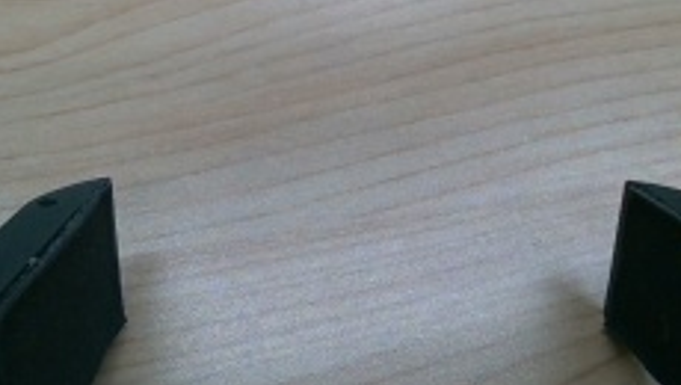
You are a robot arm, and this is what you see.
the surface at 635,229 range from camera (inches): 3
camera-to-surface at 347,87 distance (inches): 5
the surface at 389,345 depth value (inches): 4
d(the surface at 347,87, the surface at 584,25) (inches): 2
the surface at 492,28–the surface at 389,345 distance (inches): 3
